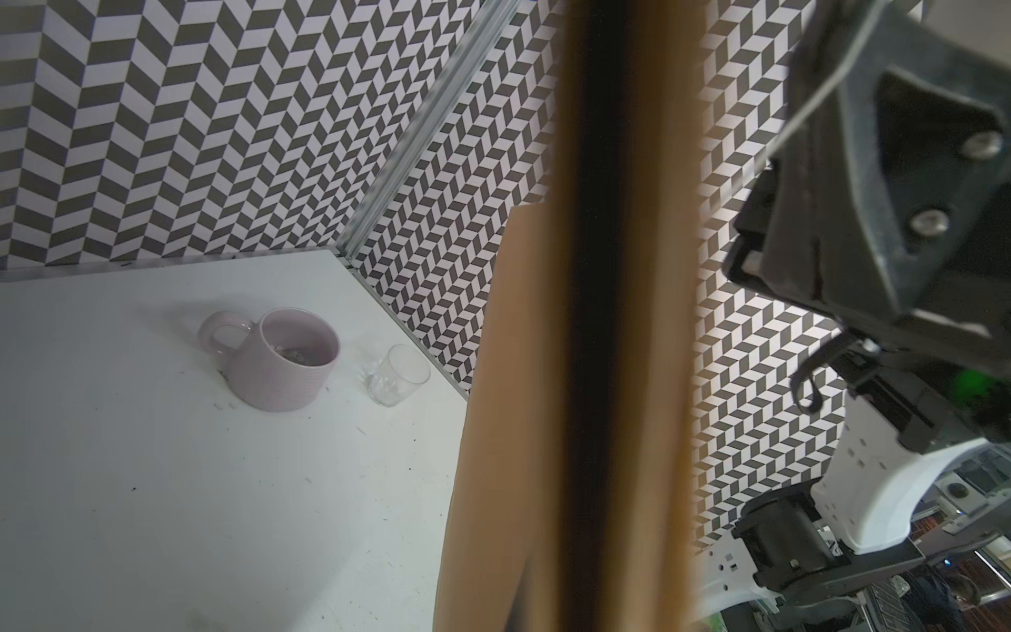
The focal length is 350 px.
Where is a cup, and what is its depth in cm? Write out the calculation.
Location: (279, 367)
Endpoints: (267, 313), (272, 411)
Size in the image = sqrt((272 - 267)^2 + (411 - 313)^2) = 98 px
Actual size ≈ 11.5 cm
Depth = focal length * actual size / size in the image = 350 * 11.5 / 98 = 41.1 cm
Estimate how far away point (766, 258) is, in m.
0.122
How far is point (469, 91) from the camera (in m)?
0.605
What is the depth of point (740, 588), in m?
0.368
